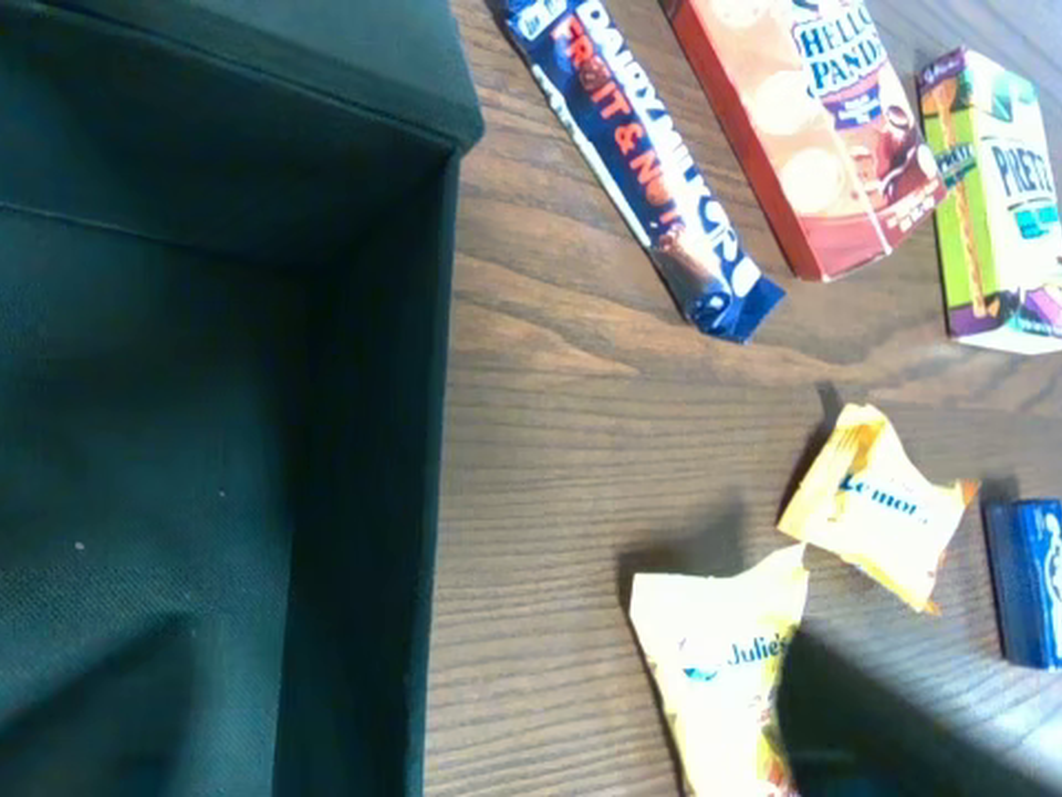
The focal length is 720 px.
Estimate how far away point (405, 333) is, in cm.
13.4
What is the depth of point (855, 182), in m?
0.264
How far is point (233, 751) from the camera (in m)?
0.166
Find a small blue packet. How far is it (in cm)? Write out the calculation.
Pixel: (1027, 523)
Edge pixels: (1025, 502), (1050, 668)
Apparent size = sqrt((1050 - 1025)**2 + (668 - 502)**2) = 168 px
Physical size ~ 7.6 cm
Depth = focal length * physical size / apparent size = 720 * 7.6 / 168 = 32.6 cm
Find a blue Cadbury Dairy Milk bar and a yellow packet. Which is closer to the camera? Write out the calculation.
Blue Cadbury Dairy Milk bar: pixel (569, 40), depth ~ 22.4 cm
Yellow packet: pixel (868, 510), depth ~ 27.2 cm
Depths: 22.4 < 27.2
Closer: blue Cadbury Dairy Milk bar
